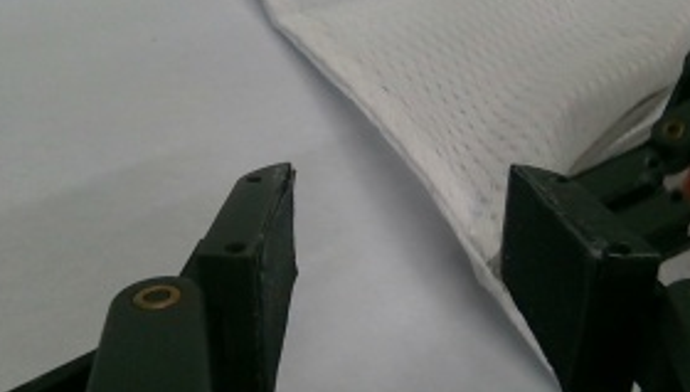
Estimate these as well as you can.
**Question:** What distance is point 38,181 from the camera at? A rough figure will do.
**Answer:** 5 in

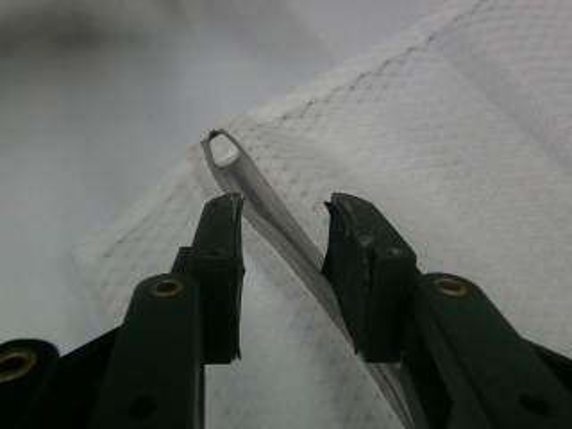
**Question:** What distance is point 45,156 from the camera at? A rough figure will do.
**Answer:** 8 in

